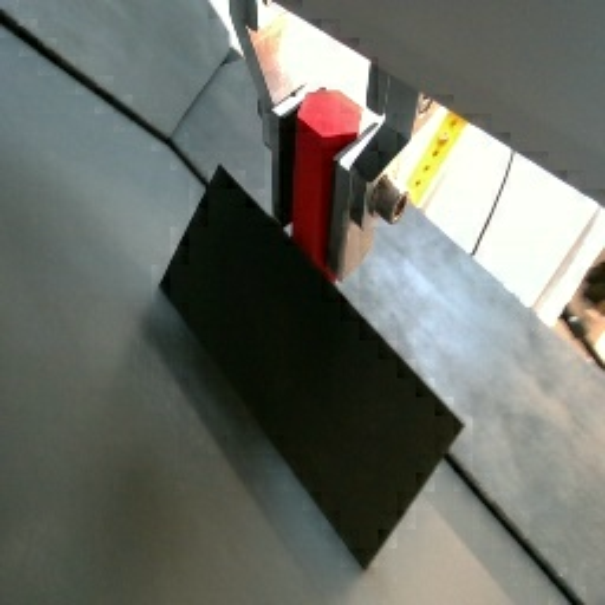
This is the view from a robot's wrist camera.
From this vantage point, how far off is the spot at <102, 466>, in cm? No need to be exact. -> It's about 8 cm away.
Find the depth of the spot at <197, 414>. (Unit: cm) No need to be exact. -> 12 cm or so.
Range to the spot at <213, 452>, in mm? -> The spot at <213, 452> sits about 108 mm away.
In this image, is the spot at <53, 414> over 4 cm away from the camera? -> yes
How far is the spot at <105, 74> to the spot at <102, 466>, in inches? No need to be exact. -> I'd say 16 in.
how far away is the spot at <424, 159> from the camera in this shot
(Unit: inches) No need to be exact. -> The depth is 21 in.
